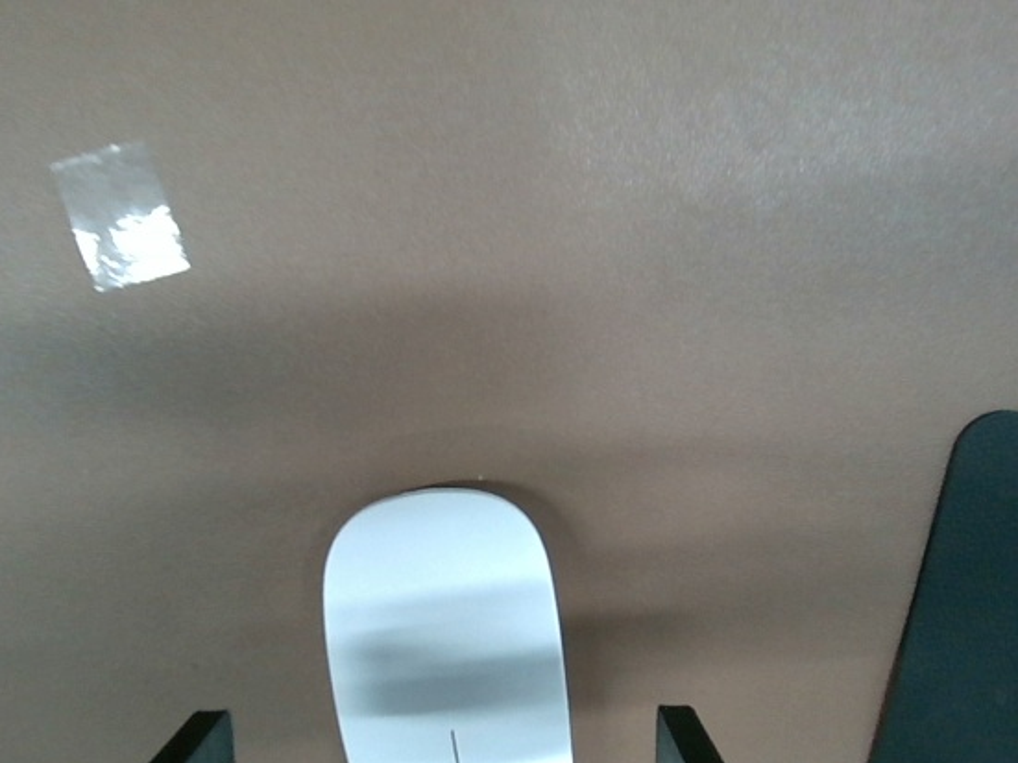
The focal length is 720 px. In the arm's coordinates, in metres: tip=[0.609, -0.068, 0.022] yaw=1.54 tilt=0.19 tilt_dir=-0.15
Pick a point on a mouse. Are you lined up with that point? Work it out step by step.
Mouse: pixel (440, 601)
Spot straight below the gripper: (454, 677)
Offset right in the picture ~ -0.003 m
Offset up in the picture ~ 0.020 m
Picture right, in the arm's axes = (cos(yaw), sin(yaw)) = (cos(1.54), sin(1.54)) = (0.031, 1.000)
Picture up, in the arm's axes = (-sin(yaw), cos(yaw)) = (-1.000, 0.031)
Move = offset right * picture right + offset up * picture up = -0.003 * (0.031, 1.000) + 0.020 * (-1.000, 0.031) = (-0.020, -0.002) m
Target = tip + move = (0.609, -0.068) + (-0.020, -0.002) = (0.589, -0.070) m
Length of the move = sqrt((-0.020)**2 + (-0.002)**2) = 0.02010 m
Lined up (within 0.02 m)? 0.02010 >= 0.02, so no
